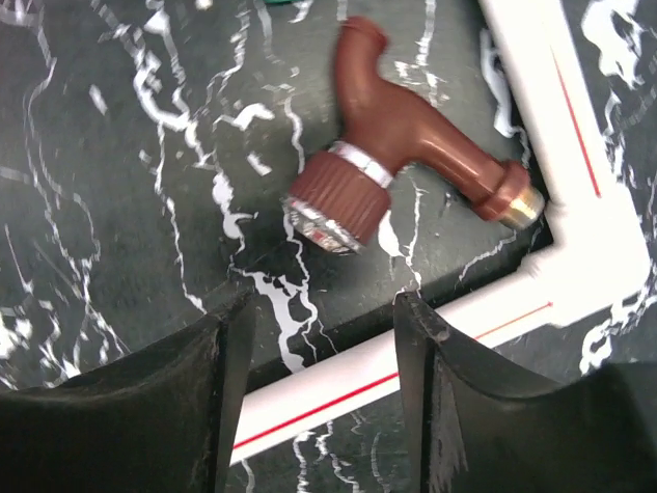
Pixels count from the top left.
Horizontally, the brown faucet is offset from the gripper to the right.
